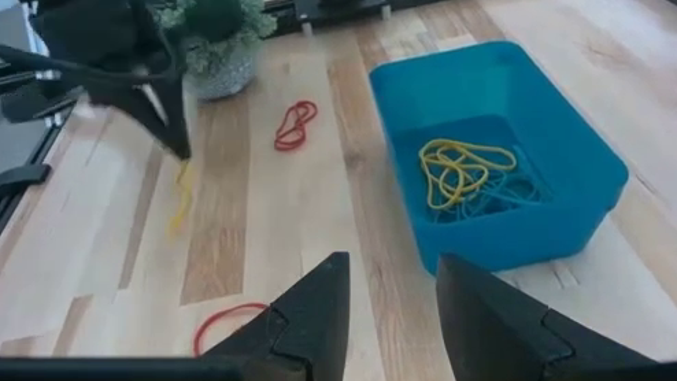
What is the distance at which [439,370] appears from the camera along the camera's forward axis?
25.3 cm

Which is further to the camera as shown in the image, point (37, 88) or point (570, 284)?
point (37, 88)

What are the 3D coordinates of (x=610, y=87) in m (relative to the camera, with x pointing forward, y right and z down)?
(0.407, 0.255, -0.097)

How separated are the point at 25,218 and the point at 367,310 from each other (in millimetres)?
342

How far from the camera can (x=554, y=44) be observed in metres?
0.474

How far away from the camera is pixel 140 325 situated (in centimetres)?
31.4

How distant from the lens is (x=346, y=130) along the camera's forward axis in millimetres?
429

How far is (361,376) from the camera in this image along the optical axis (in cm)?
26.0

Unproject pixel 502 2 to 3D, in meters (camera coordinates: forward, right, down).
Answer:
(0.565, 0.211, -0.242)

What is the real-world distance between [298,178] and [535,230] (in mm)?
203

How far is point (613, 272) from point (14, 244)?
47.6 cm

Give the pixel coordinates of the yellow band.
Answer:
(184, 192)

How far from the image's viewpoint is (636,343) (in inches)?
9.56

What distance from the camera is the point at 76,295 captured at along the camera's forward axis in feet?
1.126

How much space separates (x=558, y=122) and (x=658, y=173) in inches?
3.66

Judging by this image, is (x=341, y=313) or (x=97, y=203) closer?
(x=341, y=313)

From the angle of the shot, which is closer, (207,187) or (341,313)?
(341,313)

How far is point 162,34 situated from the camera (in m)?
0.337
